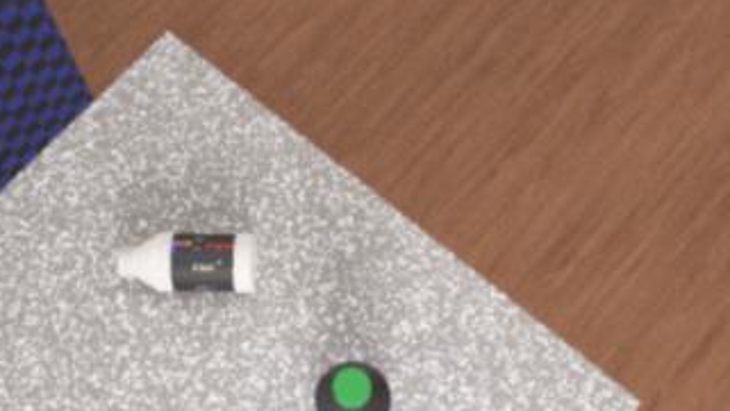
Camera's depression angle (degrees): 68
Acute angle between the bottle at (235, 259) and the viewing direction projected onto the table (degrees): 89
